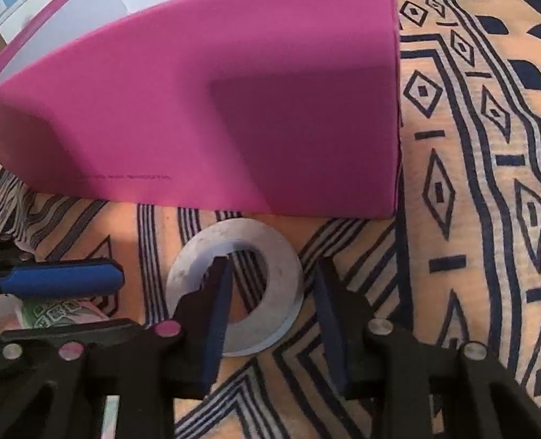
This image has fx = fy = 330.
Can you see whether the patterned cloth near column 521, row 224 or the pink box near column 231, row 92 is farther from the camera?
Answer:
Looking at the patterned cloth near column 521, row 224 and the pink box near column 231, row 92, the one further back is the patterned cloth.
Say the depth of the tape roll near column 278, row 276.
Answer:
The tape roll near column 278, row 276 sits 12.5 centimeters from the camera.
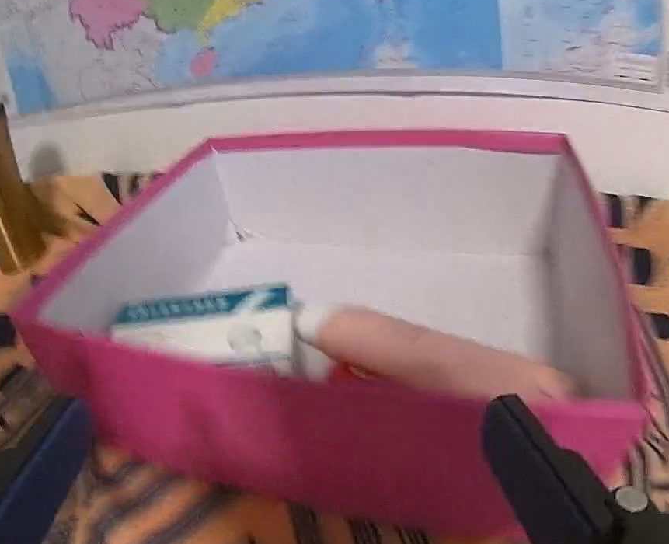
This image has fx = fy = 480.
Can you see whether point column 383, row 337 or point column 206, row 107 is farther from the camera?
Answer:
Looking at point column 383, row 337 and point column 206, row 107, the one further back is point column 206, row 107.
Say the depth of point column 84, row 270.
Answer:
Point column 84, row 270 sits 26.5 centimeters from the camera.
